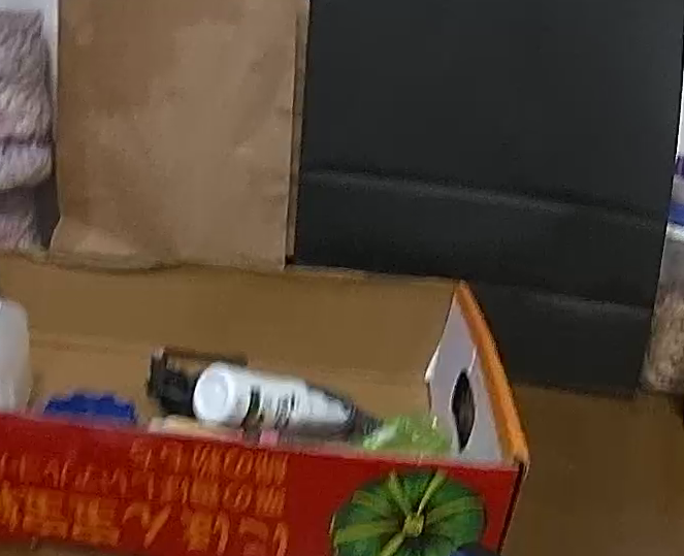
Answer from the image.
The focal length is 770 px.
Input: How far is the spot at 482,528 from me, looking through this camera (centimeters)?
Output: 27.8 centimeters.
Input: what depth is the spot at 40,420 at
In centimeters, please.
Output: 27.0 centimeters.
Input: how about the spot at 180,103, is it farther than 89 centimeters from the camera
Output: No.
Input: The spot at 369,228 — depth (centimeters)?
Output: 52.2 centimeters.
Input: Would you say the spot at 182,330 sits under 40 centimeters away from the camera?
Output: No.
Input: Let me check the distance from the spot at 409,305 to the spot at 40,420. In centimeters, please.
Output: 27.3 centimeters.
